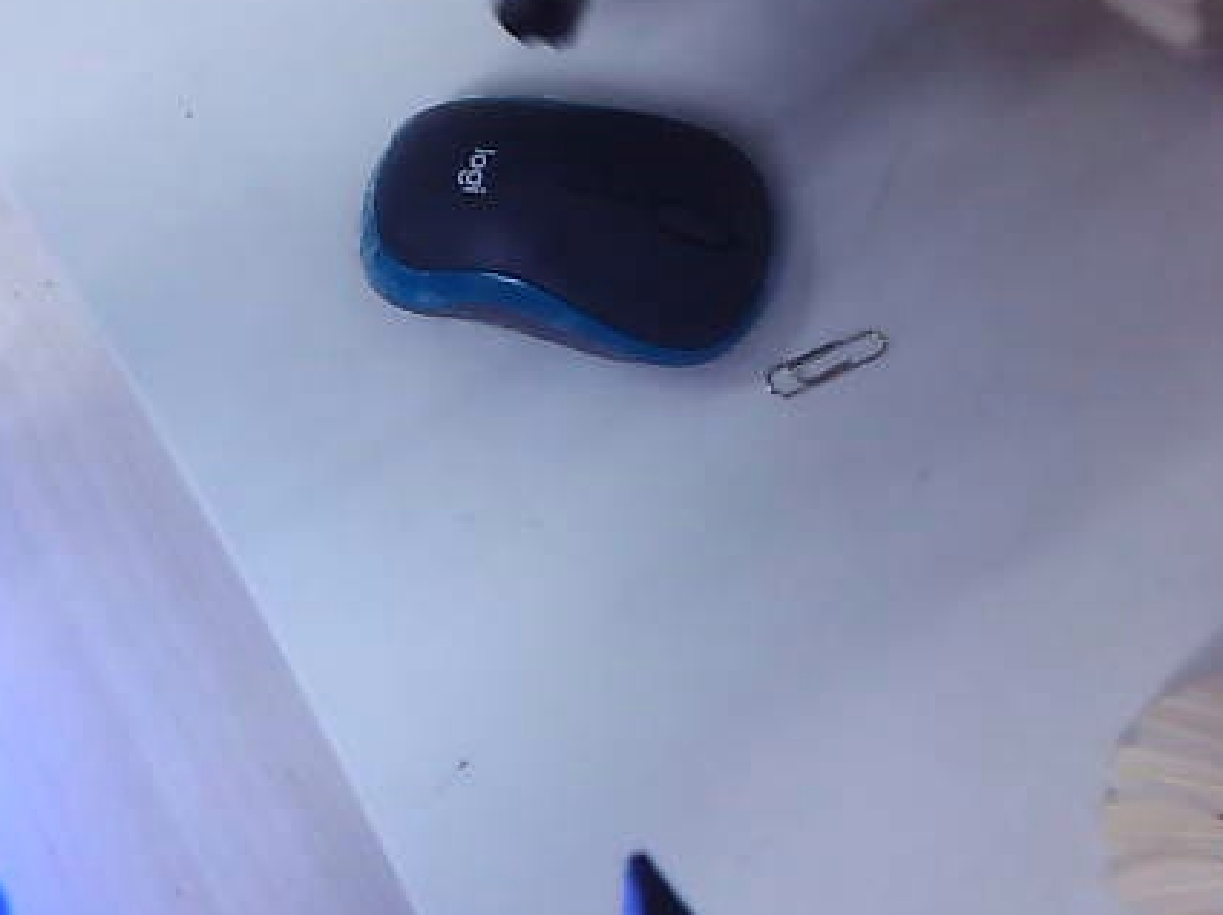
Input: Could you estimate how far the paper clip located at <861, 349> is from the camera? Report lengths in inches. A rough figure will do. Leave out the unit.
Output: 12
